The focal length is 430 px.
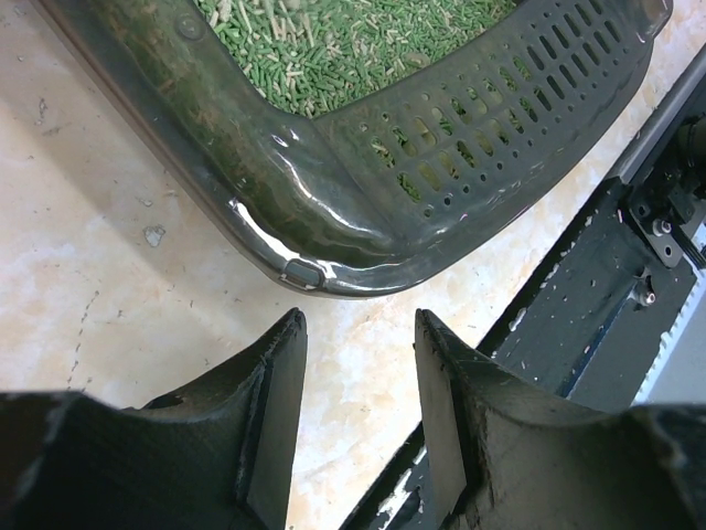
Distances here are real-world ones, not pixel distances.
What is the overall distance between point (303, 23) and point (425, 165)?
0.089 metres

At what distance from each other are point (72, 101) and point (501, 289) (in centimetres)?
24.0

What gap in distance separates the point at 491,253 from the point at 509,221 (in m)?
0.084

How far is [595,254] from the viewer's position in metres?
0.298

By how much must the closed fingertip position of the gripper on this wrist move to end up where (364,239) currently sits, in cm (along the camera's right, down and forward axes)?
(0.1, -2.8, -0.8)

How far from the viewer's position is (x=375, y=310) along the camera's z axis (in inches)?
9.04

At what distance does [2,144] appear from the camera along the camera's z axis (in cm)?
16.7

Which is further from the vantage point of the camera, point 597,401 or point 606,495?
point 597,401

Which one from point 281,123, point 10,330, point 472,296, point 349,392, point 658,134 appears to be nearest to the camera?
point 281,123

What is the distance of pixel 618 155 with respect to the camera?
0.318 meters

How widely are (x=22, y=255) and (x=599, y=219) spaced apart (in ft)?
1.096

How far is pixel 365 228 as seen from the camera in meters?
0.140

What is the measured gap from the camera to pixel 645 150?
0.327 m

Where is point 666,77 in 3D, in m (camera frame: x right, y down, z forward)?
(0.251, -0.153, 0.347)

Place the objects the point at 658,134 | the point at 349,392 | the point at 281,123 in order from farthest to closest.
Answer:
the point at 658,134 → the point at 349,392 → the point at 281,123

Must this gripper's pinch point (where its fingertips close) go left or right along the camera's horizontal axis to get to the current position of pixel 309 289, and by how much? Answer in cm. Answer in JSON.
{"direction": "left", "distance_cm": 1.8}

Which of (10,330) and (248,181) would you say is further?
(10,330)

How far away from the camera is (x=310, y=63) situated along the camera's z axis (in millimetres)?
183

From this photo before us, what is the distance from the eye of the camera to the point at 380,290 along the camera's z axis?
0.155 metres

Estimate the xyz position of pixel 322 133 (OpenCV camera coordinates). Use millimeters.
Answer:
(-12, -45, 147)

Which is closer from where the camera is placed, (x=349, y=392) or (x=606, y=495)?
(x=606, y=495)

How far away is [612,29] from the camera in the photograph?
0.200 m

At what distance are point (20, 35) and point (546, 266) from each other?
0.974 ft

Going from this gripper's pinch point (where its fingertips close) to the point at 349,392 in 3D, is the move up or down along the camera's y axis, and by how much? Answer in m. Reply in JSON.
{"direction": "down", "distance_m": 0.046}

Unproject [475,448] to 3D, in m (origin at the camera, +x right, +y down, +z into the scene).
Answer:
(0.020, 0.031, 0.072)

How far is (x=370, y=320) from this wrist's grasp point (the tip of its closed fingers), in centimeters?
8.0
